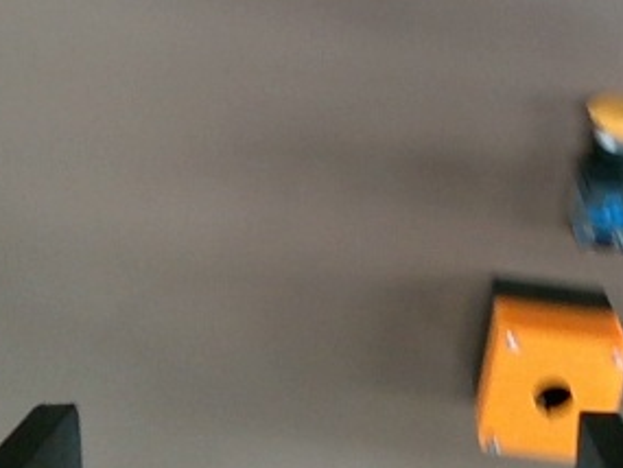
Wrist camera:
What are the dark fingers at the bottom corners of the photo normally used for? Grasping and holding objects
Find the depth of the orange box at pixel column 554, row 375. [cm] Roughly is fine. Around 46 cm.
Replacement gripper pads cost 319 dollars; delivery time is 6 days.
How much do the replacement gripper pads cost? 319 dollars
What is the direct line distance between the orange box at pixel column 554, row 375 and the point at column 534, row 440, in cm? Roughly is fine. Around 4 cm.
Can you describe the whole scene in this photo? A mostly bare, grey-brown surface is seen from above, and the picture is rather blurry. On the right are an orange box-like object with a dark round hole and, above it, a partly visible item with a yellow-orange top and a blue lower part. Dark gripper fingers show at the two bottom corners.
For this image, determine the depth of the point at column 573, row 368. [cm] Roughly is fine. Around 46 cm.
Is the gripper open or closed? Open
